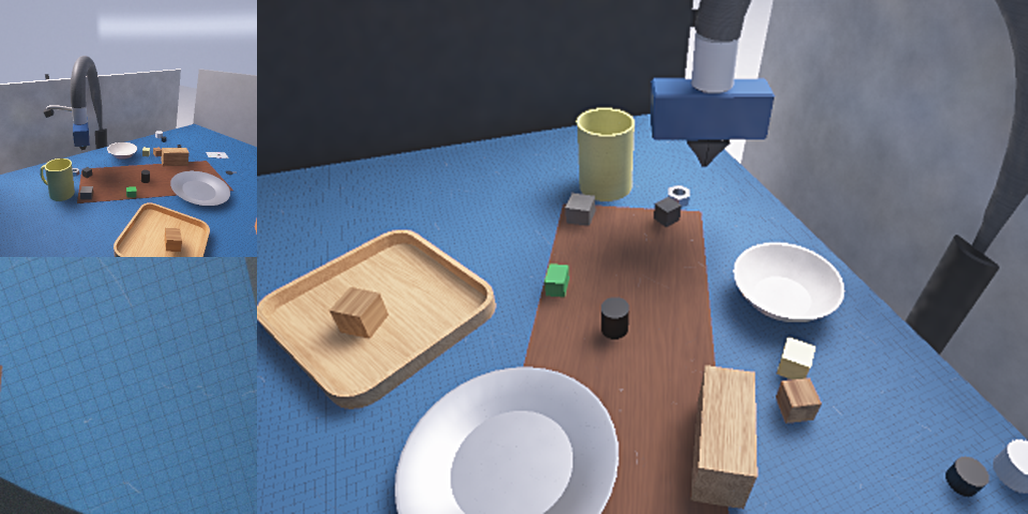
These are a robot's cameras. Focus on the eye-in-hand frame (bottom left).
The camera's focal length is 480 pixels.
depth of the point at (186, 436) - 29 cm
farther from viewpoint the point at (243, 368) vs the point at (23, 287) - the point at (243, 368)
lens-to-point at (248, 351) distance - 28 cm
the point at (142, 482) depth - 30 cm
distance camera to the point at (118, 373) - 26 cm
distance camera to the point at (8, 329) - 24 cm
